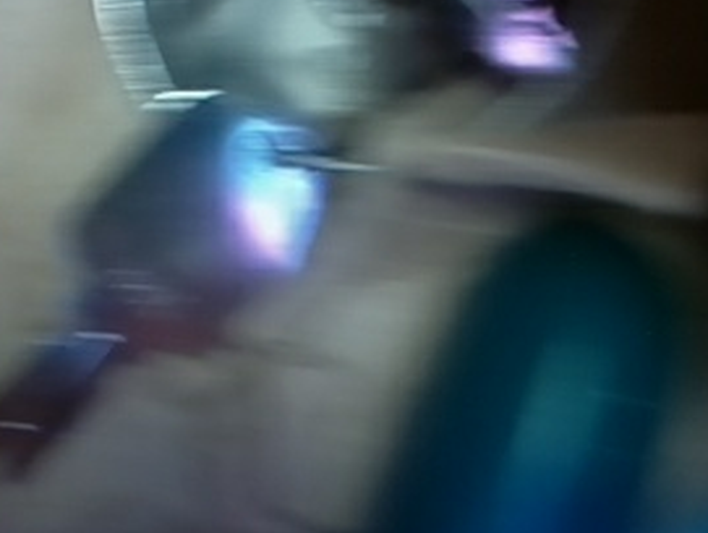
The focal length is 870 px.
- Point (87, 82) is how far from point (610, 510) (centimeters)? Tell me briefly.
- Point (87, 82) lies at a distance from point (610, 510) of about 7.2 cm.
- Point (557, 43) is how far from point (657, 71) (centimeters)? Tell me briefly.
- Point (557, 43) lies at a distance from point (657, 71) of about 1.3 cm.
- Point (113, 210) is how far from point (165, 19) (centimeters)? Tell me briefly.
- Point (113, 210) lies at a distance from point (165, 19) of about 2.1 cm.
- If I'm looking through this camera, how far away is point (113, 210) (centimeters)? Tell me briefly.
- In this image, the depth of point (113, 210) is roughly 9.1 cm.
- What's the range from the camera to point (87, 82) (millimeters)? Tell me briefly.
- Seen from the camera, point (87, 82) lies at a depth of 95 mm.
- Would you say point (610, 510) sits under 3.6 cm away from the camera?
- no
